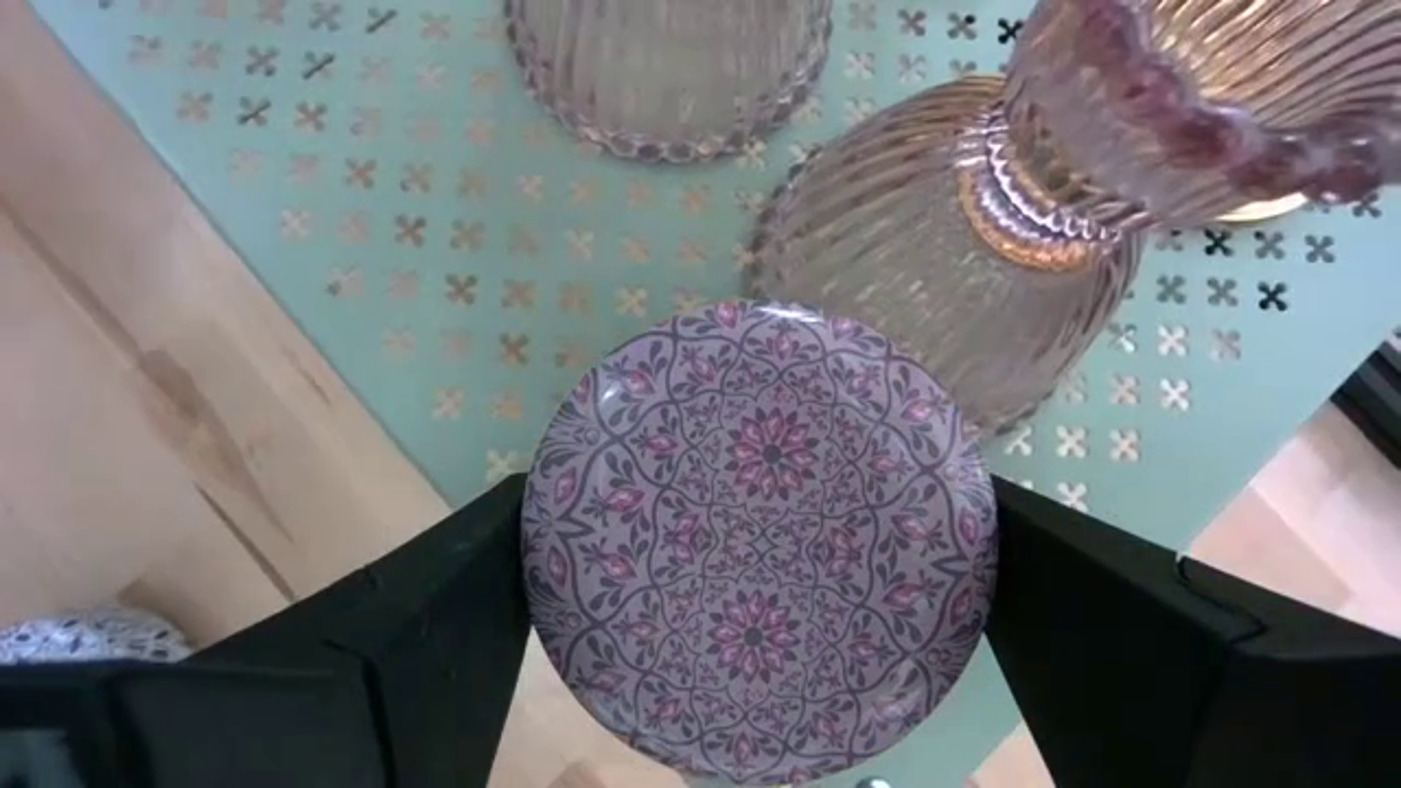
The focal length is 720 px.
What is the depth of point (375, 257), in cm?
14.0
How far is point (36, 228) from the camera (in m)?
0.270
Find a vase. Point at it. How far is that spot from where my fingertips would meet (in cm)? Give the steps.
Where the fingertips would meet: pixel (765, 512), depth ≈ 10.9 cm
Vase: pixel (668, 77), depth ≈ 13.5 cm
Ahead = object depth − fingertip depth = 13.5 − 10.9 = 2.6 cm
Right of the fingertips ≈ -1.6 cm
Down from the fingertips ≈ -7.8 cm
Straight-line distance = √(ahead² + right² + down²) = √(2.6² + (-1.6)² + (-7.8)²) = 8.4 cm
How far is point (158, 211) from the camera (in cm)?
27.5
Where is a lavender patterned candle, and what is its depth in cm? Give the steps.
Location: (760, 528)
Edges: (524, 542), (994, 542)
Size in pixels = 994 − 524 = 470 px
Physical size ≈ 5.8 cm
Distance from the camera = focal length × physical size ÷ size in pixels = 720 × 5.8 ÷ 470 = 8.9 cm
